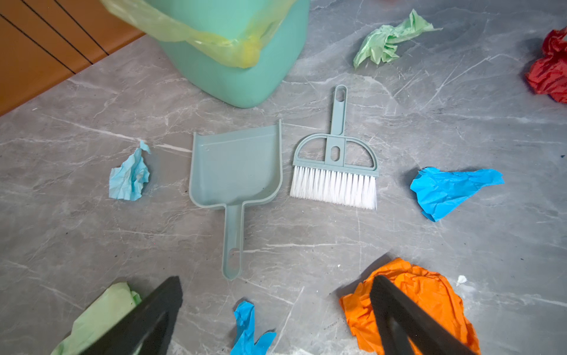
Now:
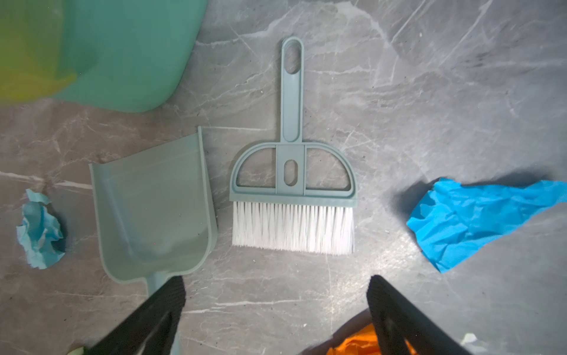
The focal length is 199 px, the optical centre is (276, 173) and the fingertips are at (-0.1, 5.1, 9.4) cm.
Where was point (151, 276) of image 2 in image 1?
[229, 206]
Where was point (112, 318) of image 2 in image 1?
[166, 256]
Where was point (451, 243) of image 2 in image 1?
[438, 203]
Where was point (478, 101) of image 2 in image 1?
[442, 130]
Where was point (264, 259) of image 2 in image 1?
[310, 211]
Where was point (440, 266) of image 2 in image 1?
[434, 217]
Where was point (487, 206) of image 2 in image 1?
[456, 183]
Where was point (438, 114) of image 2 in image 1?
[422, 133]
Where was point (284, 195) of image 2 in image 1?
[331, 165]
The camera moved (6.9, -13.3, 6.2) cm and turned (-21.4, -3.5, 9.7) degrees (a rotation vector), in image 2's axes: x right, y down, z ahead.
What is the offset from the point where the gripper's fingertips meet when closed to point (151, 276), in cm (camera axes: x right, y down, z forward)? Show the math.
Match in image 1: (229, 206)
Lens distortion: small
Without the rotation = (229, 206) rotated by (21.4, 3.5, -9.7) degrees = (242, 138)
Shift in y = 138 - 276 = -138 px
Pixels from centre = 138 - 173 = -35 px
Depth = (focal length * move down - pixels from centre * move ahead) / shift = (199 * (-13.3) - (-35) * 6.2) / (-138) = (-2646.7 - (-217)) / (-138) = -2429.7 / (-138) = 17.6 cm
Right of the camera ~ -11.0 cm
Down from the camera ~ 8.5 cm
Offset = (right, down, depth) - fingertips = (-11.0, 8.5, 17.6) - (-0.1, 5.1, 9.4) = (-10.9, 3.4, 8.2) cm
Between the fingers? no
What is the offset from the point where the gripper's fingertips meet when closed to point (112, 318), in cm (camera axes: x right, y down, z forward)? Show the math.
Match in image 1: (166, 256)
Lens distortion: small
Without the rotation = (166, 256) rotated by (21.4, 3.5, -9.7) degrees = (198, 190)
Shift in y = 190 - 318 = -128 px
Pixels from centre = 190 - 173 = 17 px
Depth = (focal length * move down - pixels from centre * move ahead) / shift = (199 * (-13.3) - 17 * 6.2) / (-128) = (-2646.7 - 105.4) / (-128) = -2752.1 / (-128) = 21.5 cm
Right of the camera ~ -17.6 cm
Down from the camera ~ 14.6 cm
Offset = (right, down, depth) - fingertips = (-17.6, 14.6, 21.5) - (-0.1, 5.1, 9.4) = (-17.5, 9.5, 12.1) cm
Between the fingers? no
